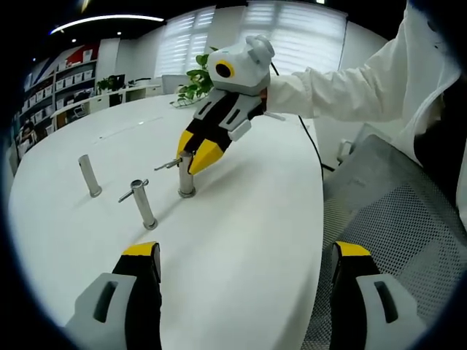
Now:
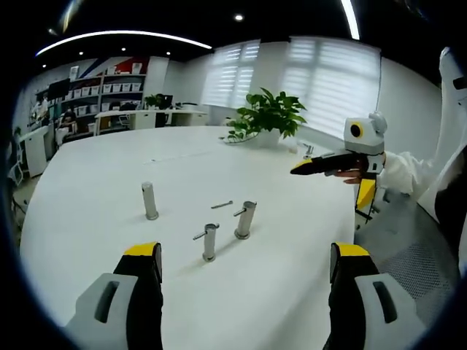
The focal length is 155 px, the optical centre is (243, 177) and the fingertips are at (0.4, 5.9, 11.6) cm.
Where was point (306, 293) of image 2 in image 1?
[276, 256]
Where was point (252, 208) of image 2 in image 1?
[190, 156]
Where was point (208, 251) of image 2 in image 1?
[146, 217]
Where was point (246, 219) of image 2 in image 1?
[185, 170]
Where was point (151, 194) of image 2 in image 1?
[89, 167]
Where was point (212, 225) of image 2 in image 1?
[139, 181]
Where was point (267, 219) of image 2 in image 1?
[216, 172]
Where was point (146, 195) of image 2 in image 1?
[84, 169]
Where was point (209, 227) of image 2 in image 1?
[135, 184]
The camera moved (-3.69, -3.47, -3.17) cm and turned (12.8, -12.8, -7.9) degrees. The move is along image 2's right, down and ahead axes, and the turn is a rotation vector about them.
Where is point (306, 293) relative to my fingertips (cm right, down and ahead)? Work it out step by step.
In image 1: (276, 256)
Lens distortion: too large to triangulate
Depth ≈ 15.9 cm
Right of the camera ≈ 8.8 cm
Down from the camera ≈ 16.3 cm
From the fingertips = (right, down, depth) − fingertips = (8.8, 16.3, 15.9) − (0.4, 5.9, 11.6) = (8.4, 10.4, 4.3) cm
If I closed now, would that point be between the fingertips? no
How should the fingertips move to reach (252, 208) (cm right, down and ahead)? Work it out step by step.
In image 1: (190, 156)
Lens distortion: too large to triangulate
Depth ≈ 22.1 cm
Right of the camera = (x − centre x) × depth ÷ focal length = (252 − 243) × 22.1 ÷ 155 = 1.3 cm
Down from the camera = (y − centre y) × depth ÷ focal length = (208 − 177) × 22.1 ÷ 155 = 4.4 cm
From the fingertips = (right, down, depth) − fingertips = (1.3, 4.4, 22.1) − (0.4, 5.9, 11.6) = (0.9, -1.5, 10.5) cm
If I closed now, would that point be between the fingertips? no
